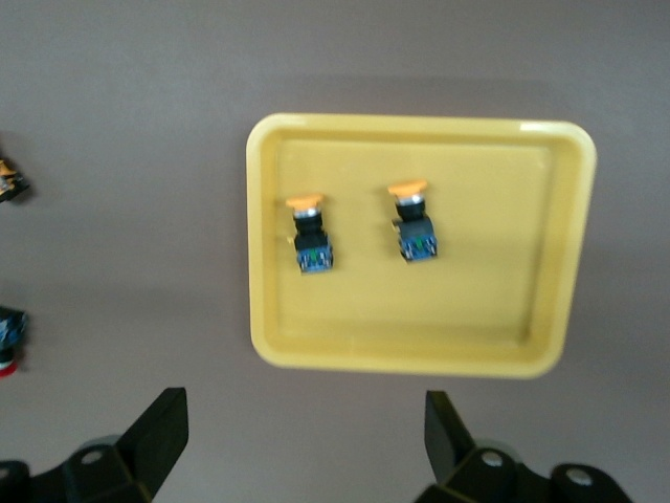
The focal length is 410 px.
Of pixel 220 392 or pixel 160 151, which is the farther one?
pixel 220 392

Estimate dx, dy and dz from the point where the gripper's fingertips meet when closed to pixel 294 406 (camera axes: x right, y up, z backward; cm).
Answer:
(-4.2, -12.8, -33.3)

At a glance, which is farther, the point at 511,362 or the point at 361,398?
the point at 361,398

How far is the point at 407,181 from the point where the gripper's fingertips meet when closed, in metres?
0.299

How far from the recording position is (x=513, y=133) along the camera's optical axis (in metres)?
0.392

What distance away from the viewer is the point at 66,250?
1.500 feet

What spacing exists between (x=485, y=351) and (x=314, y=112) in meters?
0.322

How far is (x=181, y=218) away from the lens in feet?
1.451

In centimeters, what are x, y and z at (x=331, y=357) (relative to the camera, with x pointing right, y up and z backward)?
(-0.7, -11.8, -45.7)

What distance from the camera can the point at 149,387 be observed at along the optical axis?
0.500 meters

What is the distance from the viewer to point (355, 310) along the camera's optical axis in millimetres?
461

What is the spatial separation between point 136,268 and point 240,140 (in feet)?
0.622

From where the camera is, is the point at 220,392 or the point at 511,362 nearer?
the point at 511,362

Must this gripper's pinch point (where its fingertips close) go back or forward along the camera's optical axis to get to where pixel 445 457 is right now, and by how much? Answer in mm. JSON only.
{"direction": "back", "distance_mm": 43}

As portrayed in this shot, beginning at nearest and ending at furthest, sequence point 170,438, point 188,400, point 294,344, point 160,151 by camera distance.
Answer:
1. point 170,438
2. point 160,151
3. point 294,344
4. point 188,400

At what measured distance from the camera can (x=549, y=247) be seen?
1.407 feet

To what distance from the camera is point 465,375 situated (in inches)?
18.75

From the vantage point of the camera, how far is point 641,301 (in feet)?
1.456

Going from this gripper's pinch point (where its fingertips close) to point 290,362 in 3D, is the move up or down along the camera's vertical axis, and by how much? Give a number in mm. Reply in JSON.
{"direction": "down", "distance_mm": 63}

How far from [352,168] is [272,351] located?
0.219m

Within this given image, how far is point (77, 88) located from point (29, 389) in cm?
37.6

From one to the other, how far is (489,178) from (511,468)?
0.361 metres

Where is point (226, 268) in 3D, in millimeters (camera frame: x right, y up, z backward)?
(-125, -18, -455)

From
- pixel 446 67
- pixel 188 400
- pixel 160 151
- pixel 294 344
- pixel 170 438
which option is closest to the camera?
pixel 170 438

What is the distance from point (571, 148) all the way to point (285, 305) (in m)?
0.337

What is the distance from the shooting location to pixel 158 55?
1.317ft

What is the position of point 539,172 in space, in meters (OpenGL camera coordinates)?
(0.207, 0.083, -0.414)
